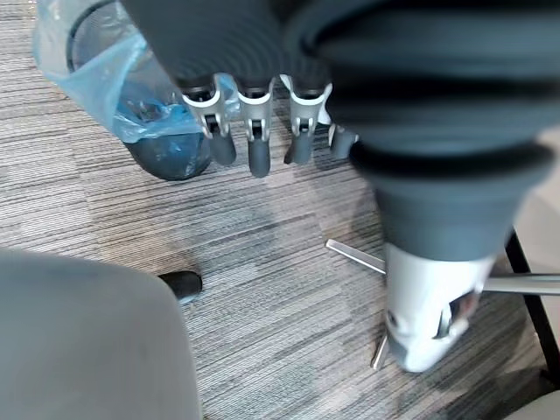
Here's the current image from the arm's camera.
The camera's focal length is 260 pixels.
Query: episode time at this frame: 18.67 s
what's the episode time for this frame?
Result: 18.67 s
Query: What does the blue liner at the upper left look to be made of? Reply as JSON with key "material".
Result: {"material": "plastic"}
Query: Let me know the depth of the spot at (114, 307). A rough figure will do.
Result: 148 millimetres.
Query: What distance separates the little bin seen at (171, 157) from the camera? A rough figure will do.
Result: 473 millimetres.
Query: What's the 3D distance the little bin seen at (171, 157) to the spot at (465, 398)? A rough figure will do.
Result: 923 millimetres.
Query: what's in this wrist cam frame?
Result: A robot hand with grey-tipped fingers over a striped grey carpet, with a dark container lined with a blue plastic bag at the upper left and a smooth grey surface at the lower left.
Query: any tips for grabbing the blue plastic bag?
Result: Pinch gently, it's thin and can tear
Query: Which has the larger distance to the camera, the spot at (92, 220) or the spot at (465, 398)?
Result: The spot at (465, 398).
